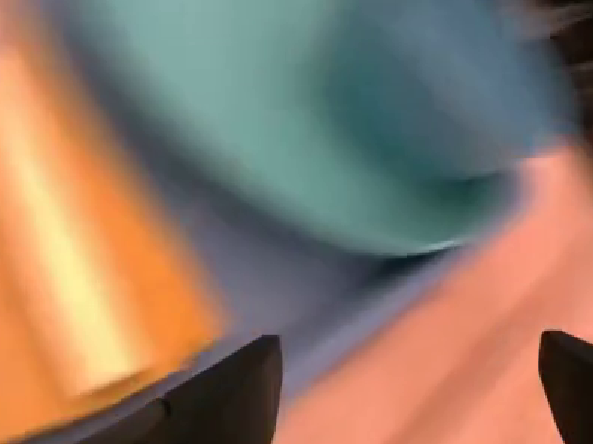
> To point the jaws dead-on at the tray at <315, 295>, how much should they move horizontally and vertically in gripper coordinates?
Left: 1.2 inches, then down: 1.0 inches
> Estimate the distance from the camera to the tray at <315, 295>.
7.9 inches
